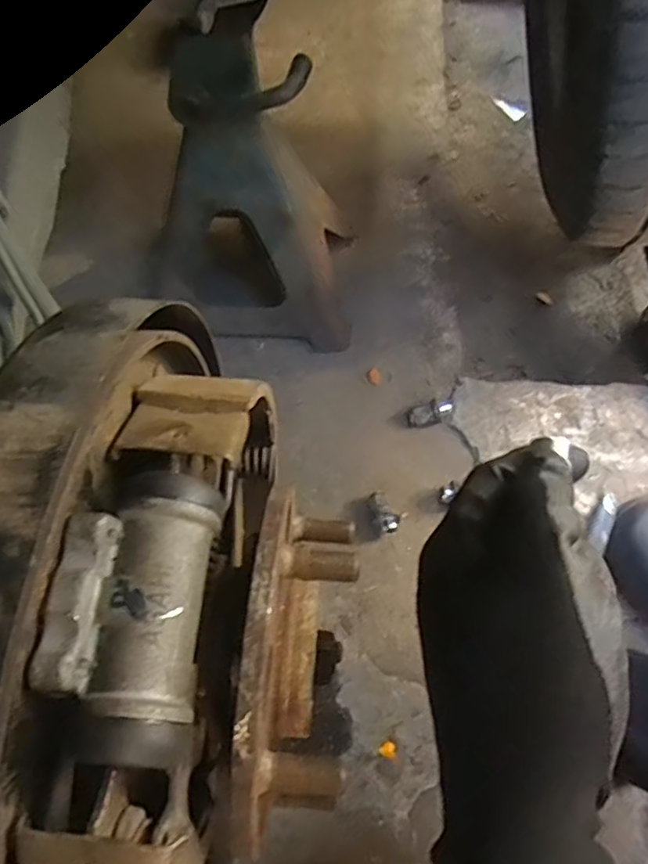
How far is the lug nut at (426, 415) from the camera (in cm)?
70.9
